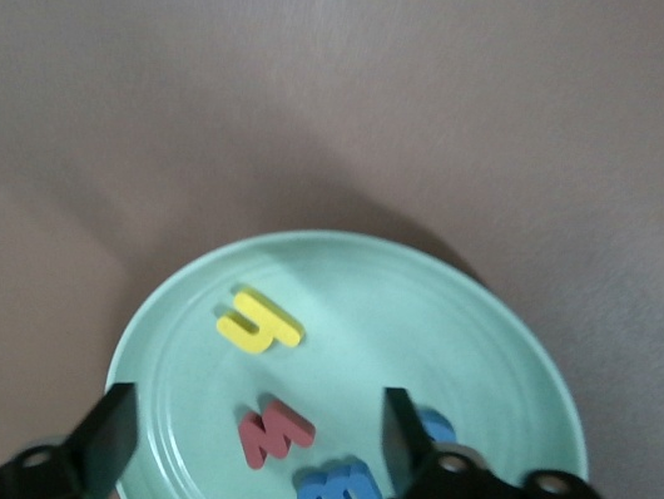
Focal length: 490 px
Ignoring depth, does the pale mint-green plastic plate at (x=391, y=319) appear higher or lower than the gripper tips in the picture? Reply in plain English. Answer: The pale mint-green plastic plate at (x=391, y=319) is higher in the picture.
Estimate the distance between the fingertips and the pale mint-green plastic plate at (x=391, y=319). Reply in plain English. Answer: Approximately 7.2cm.
